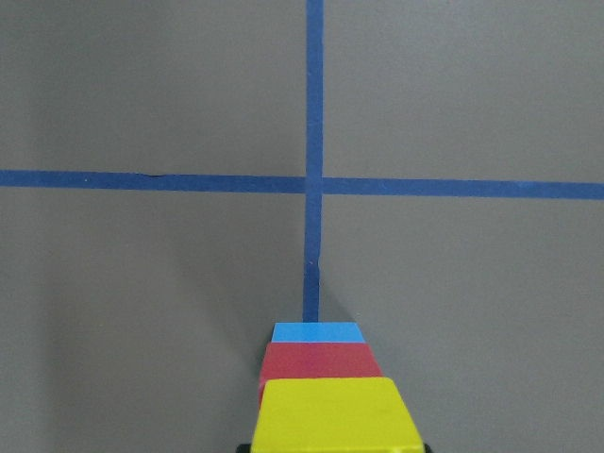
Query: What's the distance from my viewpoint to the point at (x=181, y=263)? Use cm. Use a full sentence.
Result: The distance from the camera to the point at (x=181, y=263) is 26.8 cm.
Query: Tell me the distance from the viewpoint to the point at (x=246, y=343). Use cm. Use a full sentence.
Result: The photo places the point at (x=246, y=343) at a depth of 27.1 cm.
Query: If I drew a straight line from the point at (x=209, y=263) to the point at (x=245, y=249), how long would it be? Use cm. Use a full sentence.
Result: The point at (x=209, y=263) and the point at (x=245, y=249) are 2.4 cm apart.
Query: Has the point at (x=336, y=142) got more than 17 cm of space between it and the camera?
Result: yes
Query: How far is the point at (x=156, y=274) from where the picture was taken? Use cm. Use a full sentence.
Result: Looking through the camera, the point at (x=156, y=274) is about 26.8 cm away.
